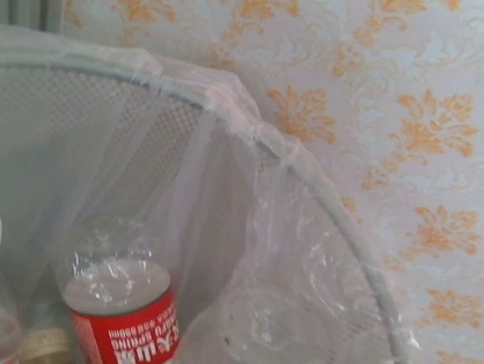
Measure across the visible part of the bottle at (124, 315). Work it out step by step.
Physical size: about 6.0 cm
Edges: (76, 331), (173, 300)
Size in the image = sqrt((173 - 76)^2 + (331 - 300)^2) = 102 px
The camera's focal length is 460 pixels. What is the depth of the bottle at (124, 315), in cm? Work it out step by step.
Depth = focal length * physical size / size in the image = 460 * 6.0 / 102 = 27.1 cm
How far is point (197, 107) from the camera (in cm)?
21.8
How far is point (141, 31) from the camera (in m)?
0.34
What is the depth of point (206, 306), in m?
0.28
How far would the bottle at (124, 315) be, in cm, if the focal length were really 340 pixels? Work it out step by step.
Depth = focal length * physical size / size in the image = 340 * 6.0 / 102 = 20.0 cm
